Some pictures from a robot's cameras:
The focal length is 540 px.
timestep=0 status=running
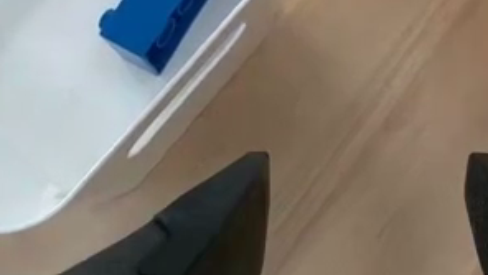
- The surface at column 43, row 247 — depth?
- 24.0 cm
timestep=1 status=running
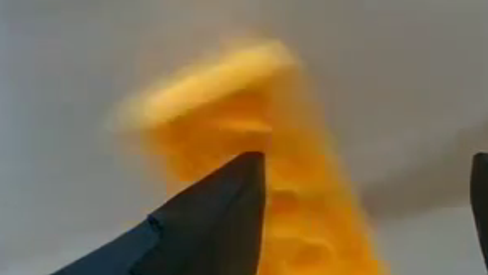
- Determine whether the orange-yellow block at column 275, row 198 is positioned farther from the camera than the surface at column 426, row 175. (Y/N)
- N
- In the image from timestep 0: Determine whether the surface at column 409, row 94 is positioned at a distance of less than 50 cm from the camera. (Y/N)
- Y
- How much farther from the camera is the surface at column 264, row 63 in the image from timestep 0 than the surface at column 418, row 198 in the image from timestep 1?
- 9.8 cm
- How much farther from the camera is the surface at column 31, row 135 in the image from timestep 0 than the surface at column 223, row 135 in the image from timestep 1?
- 12.7 cm
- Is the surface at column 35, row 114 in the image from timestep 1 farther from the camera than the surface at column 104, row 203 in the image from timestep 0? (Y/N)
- N
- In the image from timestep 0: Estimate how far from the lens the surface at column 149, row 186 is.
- 23.9 cm
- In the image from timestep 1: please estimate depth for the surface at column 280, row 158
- 11.6 cm
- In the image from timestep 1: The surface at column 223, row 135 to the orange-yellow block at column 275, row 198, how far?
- 1.8 cm
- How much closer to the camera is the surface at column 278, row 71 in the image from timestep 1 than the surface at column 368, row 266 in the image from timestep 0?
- 11.3 cm
